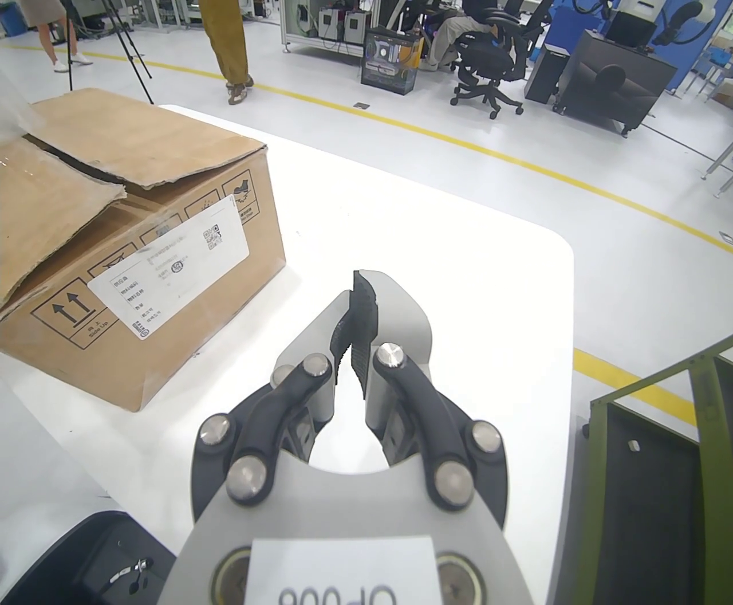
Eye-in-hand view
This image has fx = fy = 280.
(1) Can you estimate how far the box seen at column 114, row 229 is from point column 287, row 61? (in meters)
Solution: Approx. 3.61m.
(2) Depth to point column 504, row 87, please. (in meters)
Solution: Approx. 2.85m.
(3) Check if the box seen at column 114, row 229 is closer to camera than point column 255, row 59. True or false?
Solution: True.
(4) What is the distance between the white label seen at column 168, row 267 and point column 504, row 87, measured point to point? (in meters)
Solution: Approx. 3.87m.
